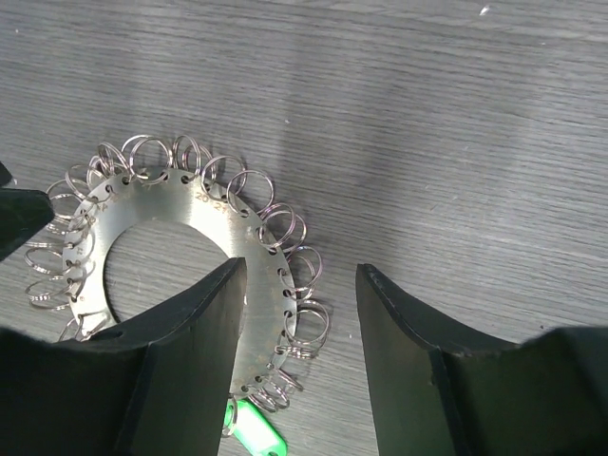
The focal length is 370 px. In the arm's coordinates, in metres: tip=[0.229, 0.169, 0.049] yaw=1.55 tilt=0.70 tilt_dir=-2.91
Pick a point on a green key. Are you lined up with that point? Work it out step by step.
Green key: pixel (254, 431)
Where the gripper would land if it went straight down: (314, 249)
Offset right in the image ≈ -0.035 m
Offset up in the image ≈ -0.112 m
Image right, in the arm's axes = (cos(yaw), sin(yaw)) = (cos(1.55), sin(1.55)) = (0.021, 1.000)
Image up, in the arm's axes = (-sin(yaw), cos(yaw)) = (-1.000, 0.021)
Move = offset right × image right + offset up × image up = -0.035 × (0.021, 1.000) + (-0.112) × (-1.000, 0.021) = (0.111, -0.037) m
Goal = tip + move = (0.229, 0.169) + (0.111, -0.037) = (0.340, 0.132) m
Length of the move = √(0.111² + (-0.037)²) = 0.117 m
Lined up (within 0.02 m)? 0.117 ≥ 0.02, so no
